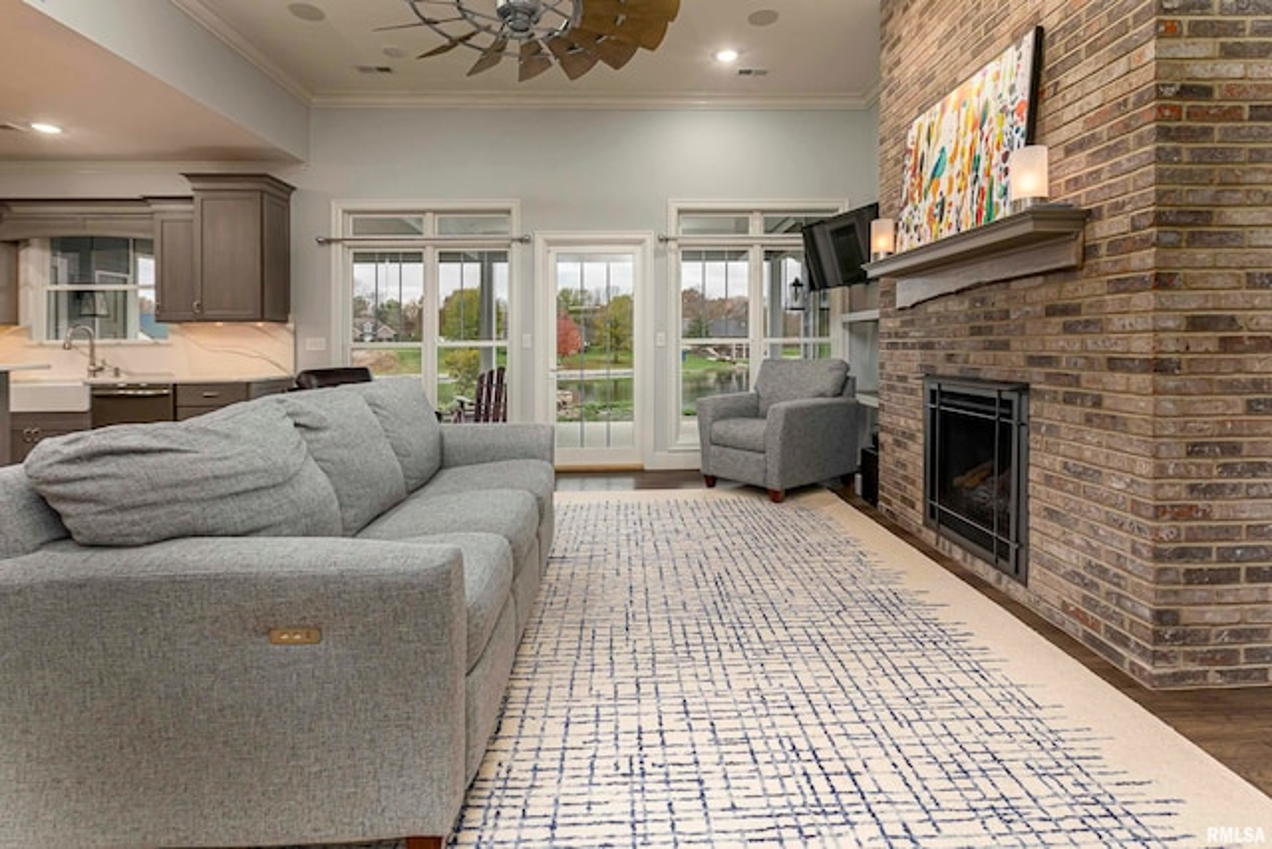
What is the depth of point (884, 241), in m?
4.42
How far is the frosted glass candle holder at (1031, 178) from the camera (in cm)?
276.6
